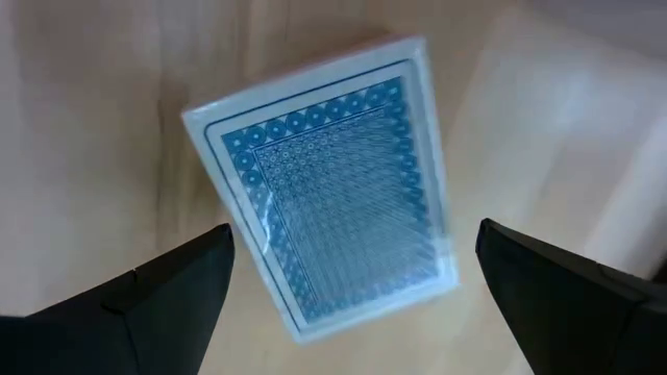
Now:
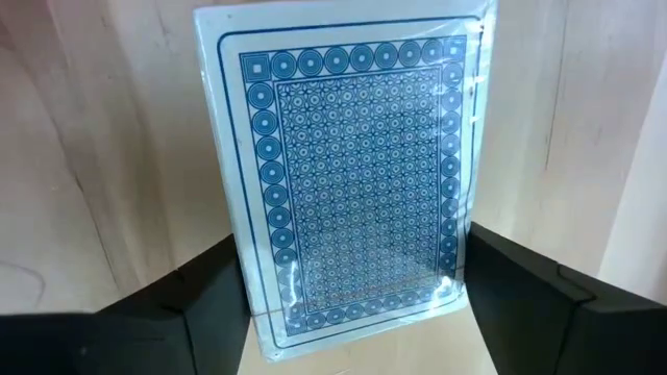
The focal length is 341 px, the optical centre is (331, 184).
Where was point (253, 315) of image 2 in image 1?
moved
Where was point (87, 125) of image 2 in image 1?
[191, 64]
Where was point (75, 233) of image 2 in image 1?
[139, 158]
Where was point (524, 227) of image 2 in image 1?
hidden
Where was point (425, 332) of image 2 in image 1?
[402, 326]
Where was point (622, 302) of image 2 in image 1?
on the gripper
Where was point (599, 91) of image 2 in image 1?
[594, 161]
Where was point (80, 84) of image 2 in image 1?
[201, 27]
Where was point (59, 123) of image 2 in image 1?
[168, 55]
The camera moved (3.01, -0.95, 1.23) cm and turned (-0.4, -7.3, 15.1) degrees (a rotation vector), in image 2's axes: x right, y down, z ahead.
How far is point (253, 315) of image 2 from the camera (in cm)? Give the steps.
In image 1: it moved, so can't triangulate
Depth ≈ 8.9 cm
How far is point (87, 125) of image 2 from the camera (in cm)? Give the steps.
In image 1: (191, 64)
Lens distortion: small
Corrected for the turn = (191, 64) rotated by (0.4, 7.3, -15.1) degrees = (214, 100)
Parallax in x = 214 − 87 = 127 px
Pixels from centre = 214 − 331 = -117 px
Depth = (focal length × move right − pixels from centre × move ahead) / parallax = (341 × 3.01 − (-117) × 1.23) / 127 = (1026.41 − (-143.91)) / 127 = 1170.32 / 127 = 9.2 cm
